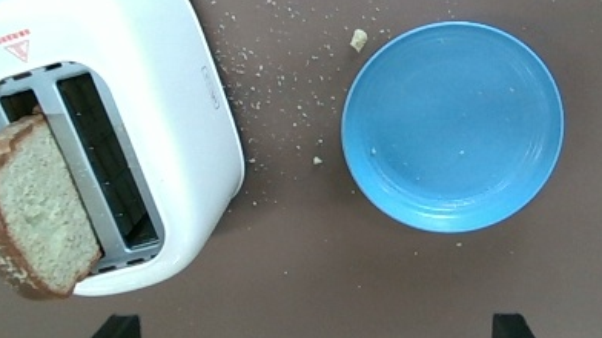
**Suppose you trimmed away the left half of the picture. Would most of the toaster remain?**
no

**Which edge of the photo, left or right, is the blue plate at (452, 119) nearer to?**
right

